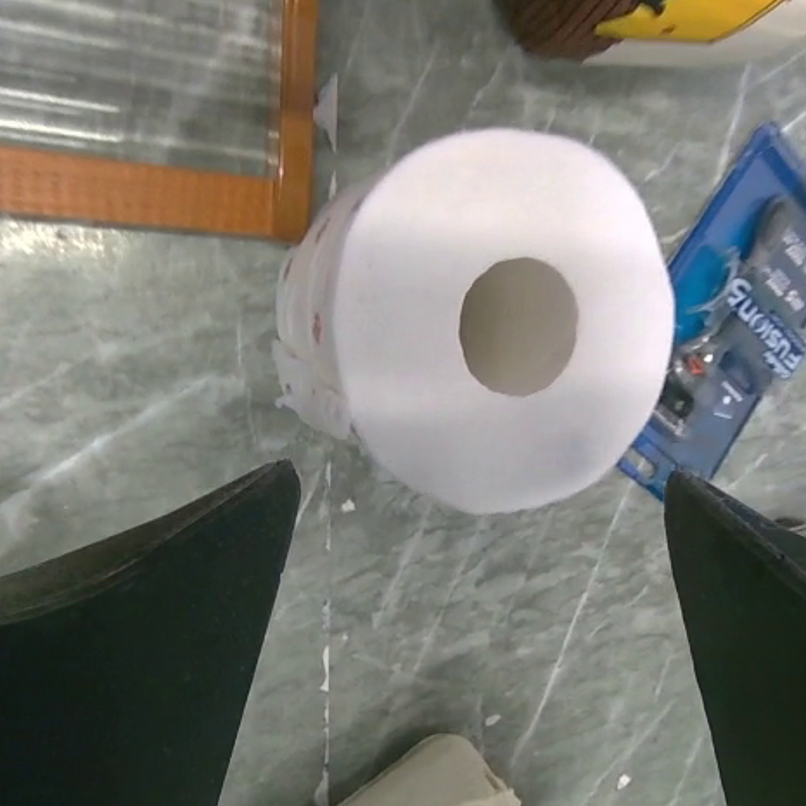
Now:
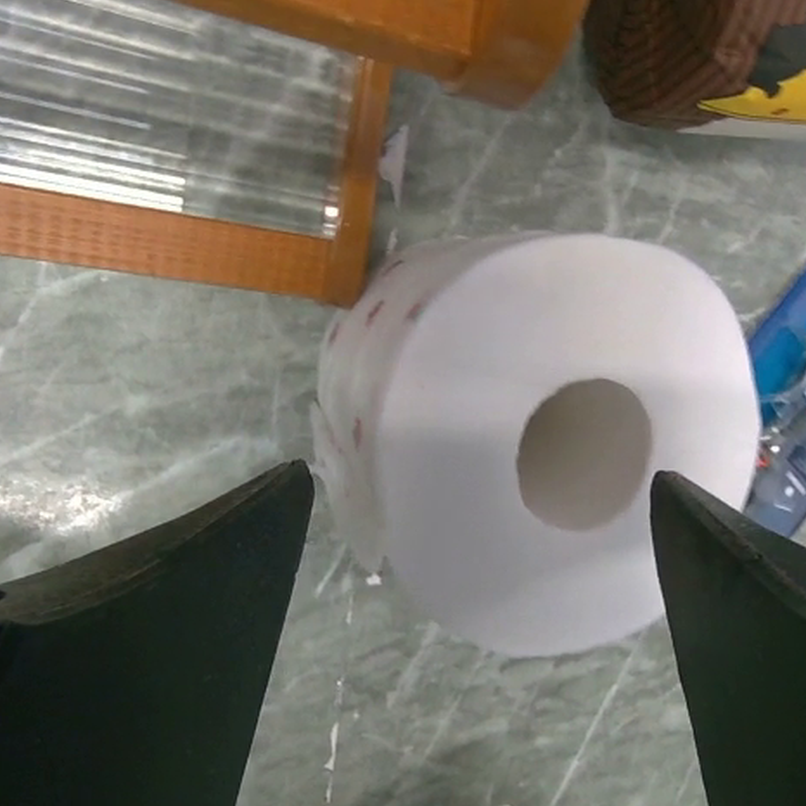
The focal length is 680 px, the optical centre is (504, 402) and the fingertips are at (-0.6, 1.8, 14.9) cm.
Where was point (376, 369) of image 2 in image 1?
[327, 262]
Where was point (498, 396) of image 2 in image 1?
[437, 274]
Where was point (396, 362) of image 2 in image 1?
[344, 246]
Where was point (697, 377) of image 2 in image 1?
[613, 251]
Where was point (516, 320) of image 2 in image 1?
[446, 206]
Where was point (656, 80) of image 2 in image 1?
[556, 9]
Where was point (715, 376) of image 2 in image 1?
[629, 249]
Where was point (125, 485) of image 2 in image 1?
[104, 429]
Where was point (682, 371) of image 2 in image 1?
[599, 245]
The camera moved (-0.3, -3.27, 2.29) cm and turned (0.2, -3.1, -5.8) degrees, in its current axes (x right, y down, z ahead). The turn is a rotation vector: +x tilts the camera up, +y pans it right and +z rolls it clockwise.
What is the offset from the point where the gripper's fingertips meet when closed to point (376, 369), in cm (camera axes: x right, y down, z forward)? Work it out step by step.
Same point in image 1: (327, 262)
Lens distortion: small
Without the rotation = (327, 262) rotated by (-0.2, 3.1, 5.8) degrees = (380, 251)
Parallax in y = 251 - 369 = -118 px
Pixels from centre = 251 - 402 = -151 px
Depth = (focal length × move down - pixels from centre × move ahead) / parallax = (680 × (-3.27) - (-151) × 2.29) / (-118) = (-2223.6 - (-345.79)) / (-118) = -1877.81 / (-118) = 15.9 cm
Right of the camera = (x - centre x) × depth / focal length = (376 - 504) × 15.9 / 680 = -3.0 cm
Down from the camera = (y - centre y) × depth / focal length = (369 - 402) × 15.9 / 680 = -0.8 cm
Offset = (right, down, depth) - fingertips = (-3.0, -0.8, 15.9) - (-0.6, 1.8, 14.9) = (-2.4, -2.6, 1.0) cm
Would the fingertips close on that exact spot? no
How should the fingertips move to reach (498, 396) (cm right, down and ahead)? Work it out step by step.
Same point in image 1: (437, 274)
Lens distortion: small
Without the rotation = (437, 274) rotated by (-0.2, 3.1, 5.8) degrees = (487, 273)
Parallax in y = 273 - 396 = -123 px
Pixels from centre = 273 - 402 = -129 px
Depth = (focal length × move down - pixels from centre × move ahead) / parallax = (680 × (-3.27) - (-129) × 2.29) / (-123) = (-2223.6 - (-295.41)) / (-123) = -1928.19 / (-123) = 15.7 cm
Right of the camera = (x - centre x) × depth / focal length = (498 - 504) × 15.7 / 680 = -0.1 cm
Down from the camera = (y - centre y) × depth / focal length = (396 - 402) × 15.7 / 680 = -0.1 cm
Offset = (right, down, depth) - fingertips = (-0.1, -0.1, 15.7) - (-0.6, 1.8, 14.9) = (0.5, -1.9, 0.8) cm
Would the fingertips close on that exact spot? no
